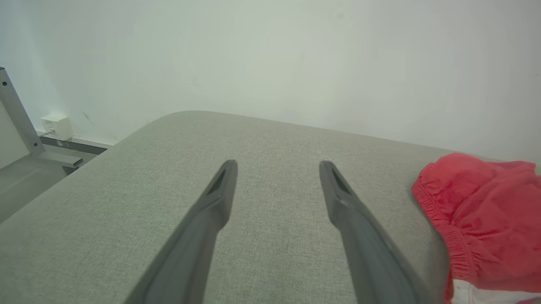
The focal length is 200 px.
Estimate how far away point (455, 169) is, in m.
0.264
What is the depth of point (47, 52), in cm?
65.9
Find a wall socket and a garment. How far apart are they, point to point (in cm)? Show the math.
Wall socket: pixel (57, 125), depth ≈ 77.1 cm
Garment: pixel (486, 223), depth ≈ 19.0 cm
Difference in the image plane ≈ 107.8 cm
Depth difference = 77.1 - 19.0 = 58.1 cm
Distance = √(difference in the image plane² + depth difference²) = √(107.8² + 58.1²) = 122.5 cm
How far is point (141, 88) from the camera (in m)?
0.685
